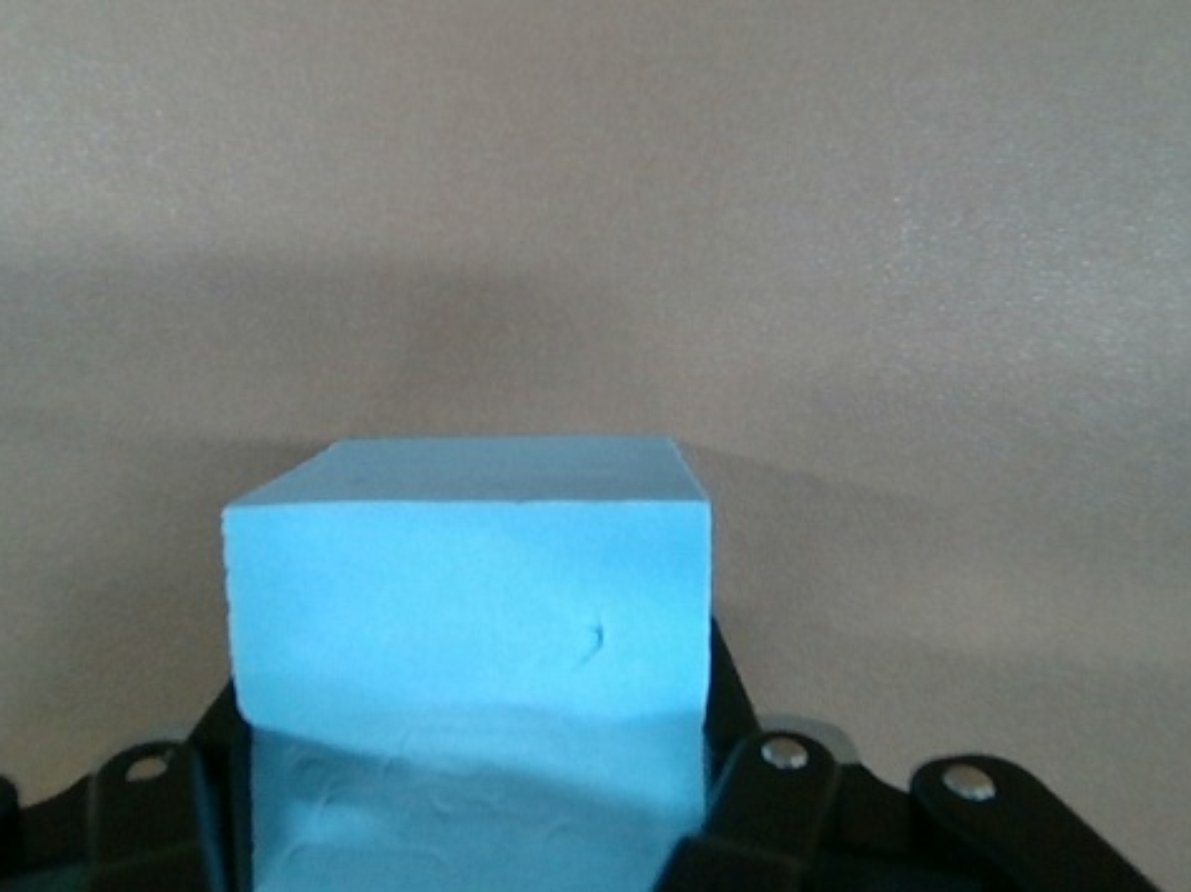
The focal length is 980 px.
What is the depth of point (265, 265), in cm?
17.8
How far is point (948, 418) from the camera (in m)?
0.174
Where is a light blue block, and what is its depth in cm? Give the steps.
Location: (476, 616)
Edges: (234, 670), (707, 670)
Span in the image = 707 - 234 = 473 px
Actual span: about 5.7 cm
Distance from the camera = focal length * actual span / span in the image = 980 * 5.7 / 473 = 11.8 cm
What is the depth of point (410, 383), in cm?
17.6
